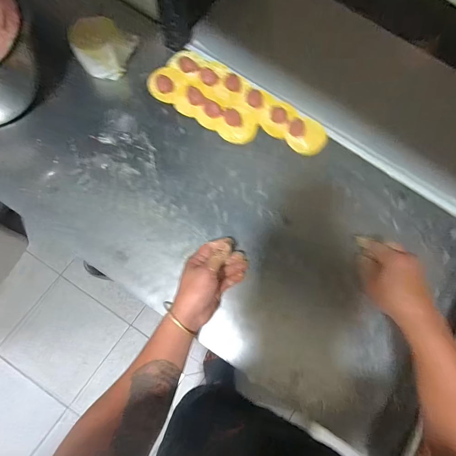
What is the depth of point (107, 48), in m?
0.541
